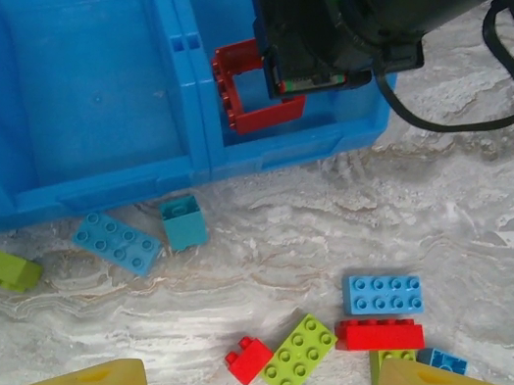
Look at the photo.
Operator: Which direction, right or left, would you tug the red brick seen at 380,335 to get it farther from the middle of the image?
Robot: right
Operator: If you had to nudge the blue eight-stud brick seen at 385,294 into the gripper's reach, which direction, right or left, in the camera frame would you nudge it?
Robot: left
Operator: If this photo were printed mirror-reversed across a two-page spread, which page would the red brick seen at 380,335 be on, right or left?
Robot: left
Operator: Would the test x < width / 2 evaluate to true for the blue eight-stud brick seen at 385,294?
Robot: no
